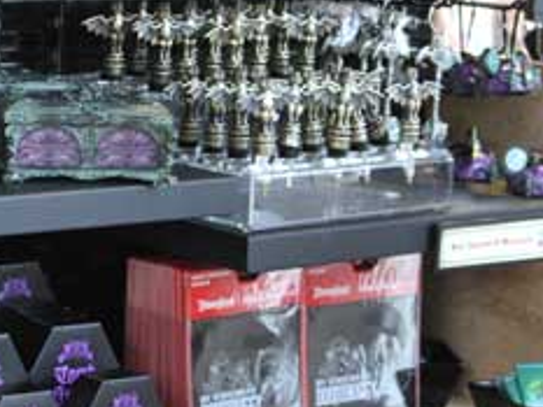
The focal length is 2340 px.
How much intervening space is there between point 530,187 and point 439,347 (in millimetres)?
355

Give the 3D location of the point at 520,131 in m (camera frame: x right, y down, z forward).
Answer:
(0.36, -0.11, 3.41)

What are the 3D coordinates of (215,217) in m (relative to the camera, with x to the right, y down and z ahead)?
(-0.07, 0.02, 2.85)

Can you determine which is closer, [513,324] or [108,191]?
[108,191]

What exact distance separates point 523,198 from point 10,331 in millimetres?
788

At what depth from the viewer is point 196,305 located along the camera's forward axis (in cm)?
291

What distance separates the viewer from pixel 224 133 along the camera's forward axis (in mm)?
2909

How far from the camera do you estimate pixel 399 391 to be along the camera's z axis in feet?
10.4

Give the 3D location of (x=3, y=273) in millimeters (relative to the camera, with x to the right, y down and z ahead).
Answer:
(-335, 88, 2924)

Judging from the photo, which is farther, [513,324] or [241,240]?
[513,324]

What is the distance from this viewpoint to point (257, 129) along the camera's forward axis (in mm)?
2911

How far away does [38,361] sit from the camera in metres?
2.77

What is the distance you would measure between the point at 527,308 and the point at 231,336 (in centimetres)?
59

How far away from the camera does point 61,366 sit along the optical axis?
110 inches

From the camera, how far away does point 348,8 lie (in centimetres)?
316

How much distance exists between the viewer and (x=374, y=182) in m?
3.03

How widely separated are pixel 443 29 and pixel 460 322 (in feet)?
1.77

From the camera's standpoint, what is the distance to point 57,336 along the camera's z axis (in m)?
2.78

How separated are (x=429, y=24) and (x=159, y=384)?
2.36 feet

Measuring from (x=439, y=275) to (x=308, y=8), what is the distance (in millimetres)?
565
